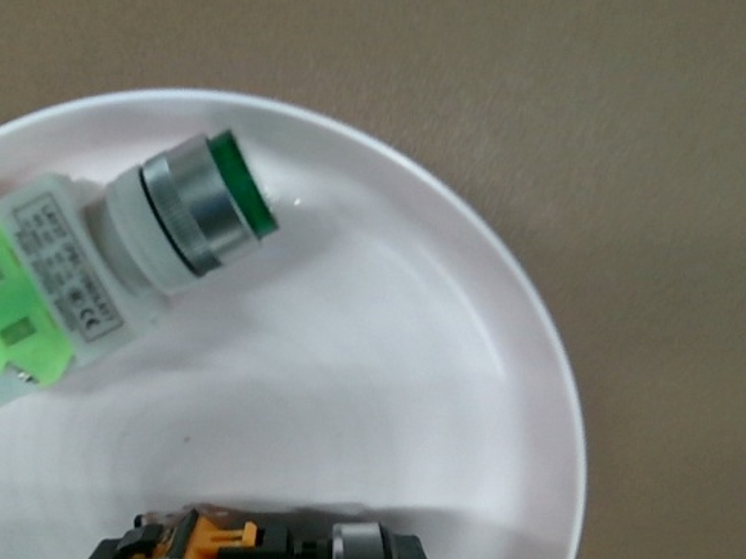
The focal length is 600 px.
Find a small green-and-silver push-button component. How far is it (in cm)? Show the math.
Pixel: (34, 288)
Opposite edges: (41, 178), (123, 343)
Size in pixels = sqrt((123 - 41)**2 + (343 - 178)**2) = 184 px
Physical size ~ 3.6 cm
Depth = focal length * physical size / size in pixels = 600 * 3.6 / 184 = 11.7 cm
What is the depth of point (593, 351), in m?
0.150
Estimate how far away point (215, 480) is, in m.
0.156
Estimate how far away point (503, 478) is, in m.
0.151
